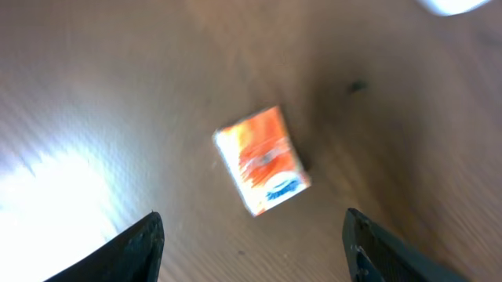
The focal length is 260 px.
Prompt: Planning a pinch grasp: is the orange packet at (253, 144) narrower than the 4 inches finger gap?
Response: yes

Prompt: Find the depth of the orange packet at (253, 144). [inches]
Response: 7.8 inches

